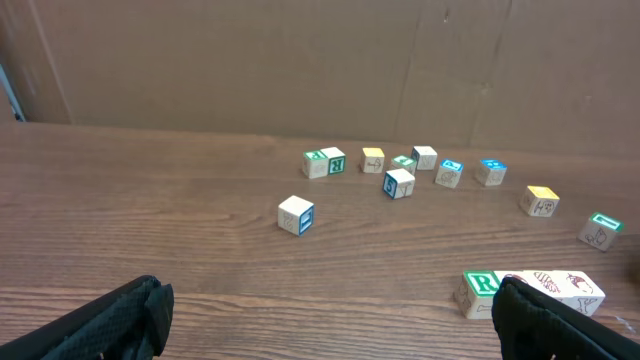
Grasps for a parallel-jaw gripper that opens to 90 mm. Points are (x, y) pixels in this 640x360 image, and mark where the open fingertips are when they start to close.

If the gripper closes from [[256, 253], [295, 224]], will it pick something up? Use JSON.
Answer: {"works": false, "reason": "finger_hits_object"}

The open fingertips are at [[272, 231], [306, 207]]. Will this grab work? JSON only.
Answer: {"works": true}

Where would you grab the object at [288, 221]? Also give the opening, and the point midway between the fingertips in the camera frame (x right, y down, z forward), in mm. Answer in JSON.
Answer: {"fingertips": [[275, 217], [303, 234]], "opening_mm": 45, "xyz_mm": [-37, 52, 376]}

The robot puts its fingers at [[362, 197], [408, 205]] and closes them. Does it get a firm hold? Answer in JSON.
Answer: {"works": false, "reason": "misses"}

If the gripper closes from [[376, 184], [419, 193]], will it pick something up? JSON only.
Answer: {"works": true}

